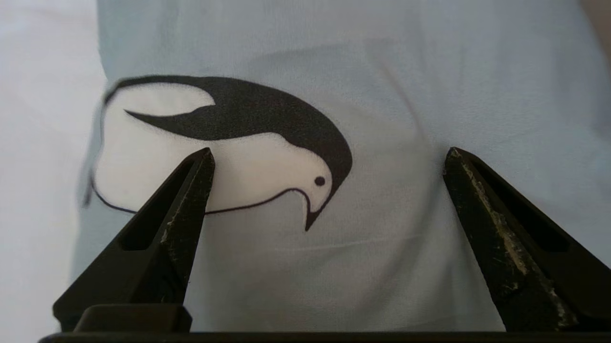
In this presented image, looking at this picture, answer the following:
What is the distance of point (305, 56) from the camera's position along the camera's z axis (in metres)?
0.204

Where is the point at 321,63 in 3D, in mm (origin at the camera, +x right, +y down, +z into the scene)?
(11, -71, 202)

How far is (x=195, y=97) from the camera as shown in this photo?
20.0 centimetres

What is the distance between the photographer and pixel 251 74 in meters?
0.203

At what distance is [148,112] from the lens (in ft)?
0.636

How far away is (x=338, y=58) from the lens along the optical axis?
20.0 cm

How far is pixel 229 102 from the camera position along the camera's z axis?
0.200 meters

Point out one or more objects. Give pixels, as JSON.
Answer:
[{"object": "pillow", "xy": [405, 95]}]

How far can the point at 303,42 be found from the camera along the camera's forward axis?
20.0 centimetres

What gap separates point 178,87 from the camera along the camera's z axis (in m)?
0.199
